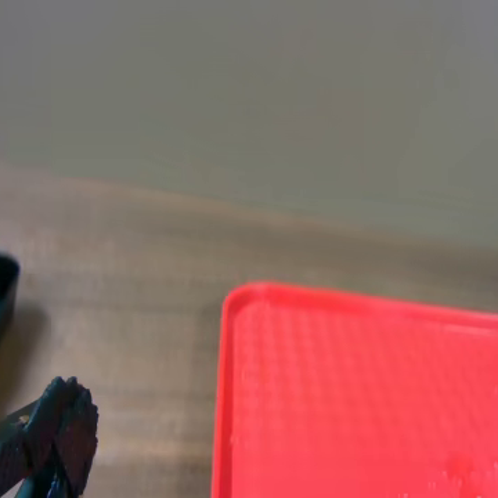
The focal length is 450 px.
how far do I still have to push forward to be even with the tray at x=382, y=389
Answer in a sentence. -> The along-axis distance from the fingertips to the tray at x=382, y=389 works out to 0.204 meters.
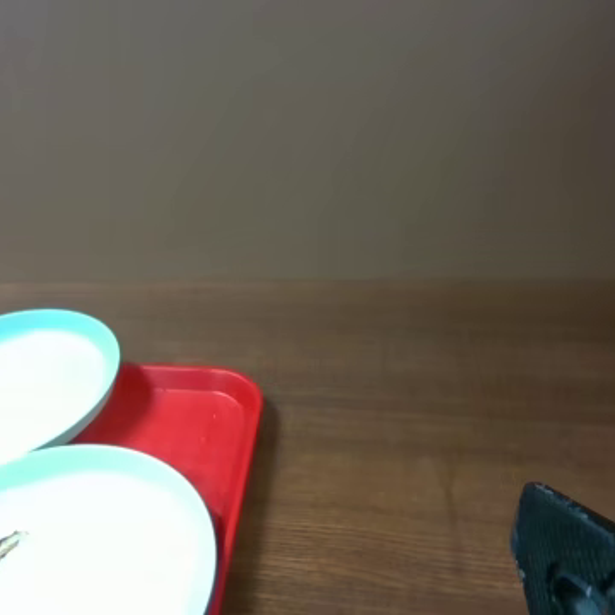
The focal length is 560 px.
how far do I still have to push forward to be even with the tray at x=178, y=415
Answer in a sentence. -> The along-axis distance from the fingertips to the tray at x=178, y=415 works out to 0.272 meters.
